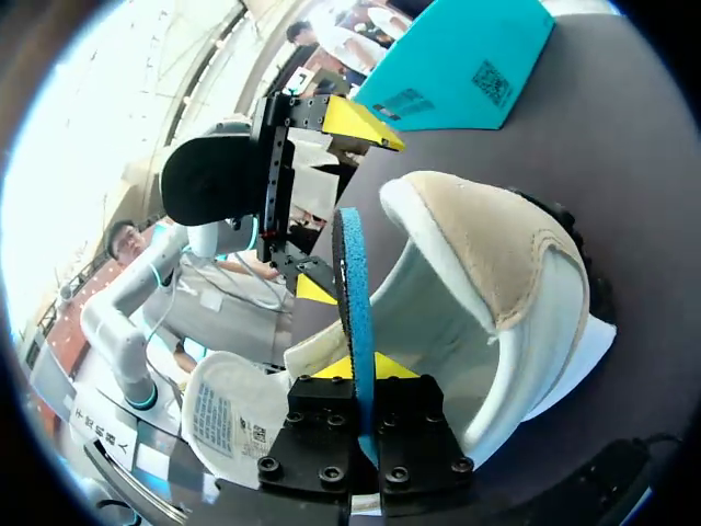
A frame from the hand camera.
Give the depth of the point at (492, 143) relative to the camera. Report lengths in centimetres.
19.5

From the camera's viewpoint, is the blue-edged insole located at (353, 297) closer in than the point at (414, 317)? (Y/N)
Y.

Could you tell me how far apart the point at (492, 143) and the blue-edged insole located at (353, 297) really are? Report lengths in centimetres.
23.6

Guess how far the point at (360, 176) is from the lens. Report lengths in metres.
0.640

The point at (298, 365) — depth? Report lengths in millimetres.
109

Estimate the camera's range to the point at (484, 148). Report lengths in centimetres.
20.4

